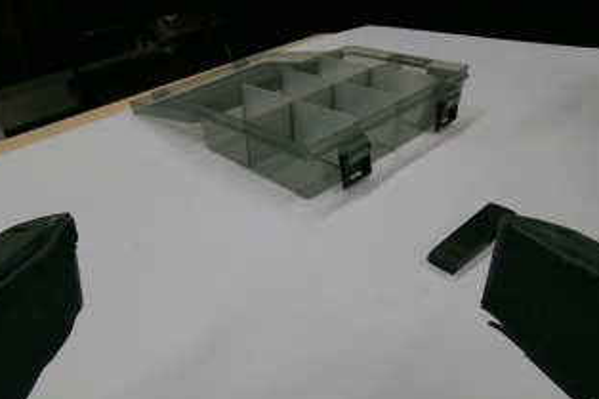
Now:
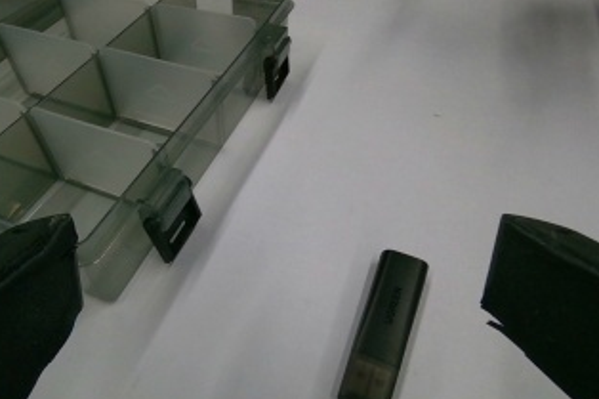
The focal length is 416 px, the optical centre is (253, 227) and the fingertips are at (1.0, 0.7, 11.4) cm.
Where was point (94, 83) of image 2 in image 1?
[326, 100]
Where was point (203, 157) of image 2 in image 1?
[380, 151]
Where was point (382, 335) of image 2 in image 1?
[467, 232]
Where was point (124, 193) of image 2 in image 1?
[333, 135]
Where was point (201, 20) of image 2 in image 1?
[401, 75]
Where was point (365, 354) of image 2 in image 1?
[452, 240]
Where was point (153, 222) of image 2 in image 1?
[345, 156]
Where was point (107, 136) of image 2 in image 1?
[331, 114]
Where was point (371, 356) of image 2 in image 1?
[456, 239]
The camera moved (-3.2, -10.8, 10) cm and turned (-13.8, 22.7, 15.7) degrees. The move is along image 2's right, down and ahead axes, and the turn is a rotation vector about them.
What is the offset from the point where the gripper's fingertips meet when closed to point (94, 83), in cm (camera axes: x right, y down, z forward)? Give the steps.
Match in image 1: (326, 100)
Lens distortion: small
Without the rotation = (326, 100) rotated by (13.8, -22.7, -15.7) degrees = (100, -20)
Parallax in y = -20 - 83 = -103 px
Pixels from centre = -20 - 227 = -247 px
Depth = (focal length * move down - pixels from centre * move ahead) / parallax = (416 * (-10.8) - (-247) * 10) / (-103) = (-4492.8 - (-2470)) / (-103) = -2022.8 / (-103) = 19.6 cm
Right of the camera ~ -7.6 cm
Down from the camera ~ -6.9 cm
From the fingertips = (right, down, depth) - fingertips = (-7.6, -6.9, 19.6) - (1.0, 0.7, 11.4) = (-8.6, -7.6, 8.2) cm
Between the fingers? no
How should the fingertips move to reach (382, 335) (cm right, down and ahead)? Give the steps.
Match in image 1: (467, 232)
Lens distortion: small
Without the rotation = (467, 232) rotated by (13.8, -22.7, -15.7) degrees = (272, 102)
Parallax in y = 102 - 335 = -233 px
Pixels from centre = 102 - 227 = -125 px
Depth = (focal length * move down - pixels from centre * move ahead) / parallax = (416 * (-10.8) - (-125) * 10) / (-233) = (-4492.8 - (-1250)) / (-233) = -3242.8 / (-233) = 13.9 cm
Right of the camera = (x - centre x) * depth / focal length = (382 - 253) * 13.9 / 416 = 4.3 cm
Down from the camera = (y - centre y) * depth / focal length = (335 - 227) * 13.9 / 416 = 3.6 cm
From the fingertips = (right, down, depth) - fingertips = (4.3, 3.6, 13.9) - (1.0, 0.7, 11.4) = (3.3, 2.9, 2.5) cm
Between the fingers? no
